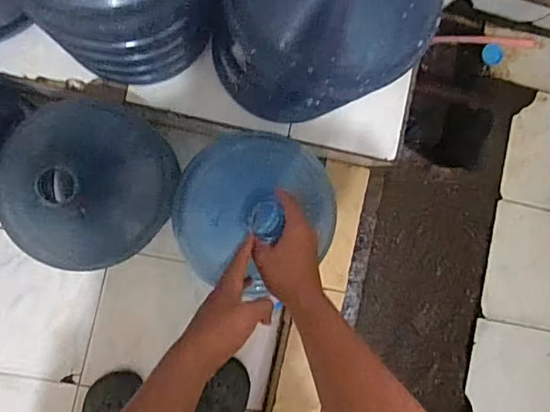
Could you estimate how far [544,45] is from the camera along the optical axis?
1229 mm

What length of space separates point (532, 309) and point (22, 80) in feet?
4.148

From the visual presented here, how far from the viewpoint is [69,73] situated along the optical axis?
2.661ft

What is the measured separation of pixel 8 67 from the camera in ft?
2.630

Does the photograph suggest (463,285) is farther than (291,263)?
Yes

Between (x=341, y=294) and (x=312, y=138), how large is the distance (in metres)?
0.367

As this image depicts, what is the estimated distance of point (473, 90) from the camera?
1.263 metres

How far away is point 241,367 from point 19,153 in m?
0.668

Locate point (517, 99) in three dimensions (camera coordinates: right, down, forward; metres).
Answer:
(0.611, -0.271, 1.207)

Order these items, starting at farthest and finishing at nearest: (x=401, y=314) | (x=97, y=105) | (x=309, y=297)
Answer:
(x=401, y=314) → (x=97, y=105) → (x=309, y=297)

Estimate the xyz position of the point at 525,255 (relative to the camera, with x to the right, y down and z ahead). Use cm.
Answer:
(63.4, 12.0, 125.8)

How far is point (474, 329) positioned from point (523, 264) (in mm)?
211

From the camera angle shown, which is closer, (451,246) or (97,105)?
(97,105)

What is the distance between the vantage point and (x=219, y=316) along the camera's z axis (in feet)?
1.707

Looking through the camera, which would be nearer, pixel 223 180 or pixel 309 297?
pixel 309 297

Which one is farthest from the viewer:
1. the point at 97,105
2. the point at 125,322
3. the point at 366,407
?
the point at 125,322

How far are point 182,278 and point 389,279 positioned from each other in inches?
19.15

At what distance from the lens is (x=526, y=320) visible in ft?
4.210

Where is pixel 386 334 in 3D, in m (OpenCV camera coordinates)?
(0.262, 0.296, 1.190)

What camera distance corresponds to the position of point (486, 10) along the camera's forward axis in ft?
3.929

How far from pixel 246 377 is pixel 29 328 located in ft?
1.557

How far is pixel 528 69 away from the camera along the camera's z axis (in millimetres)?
1260

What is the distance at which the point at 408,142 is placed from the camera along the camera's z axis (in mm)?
1417
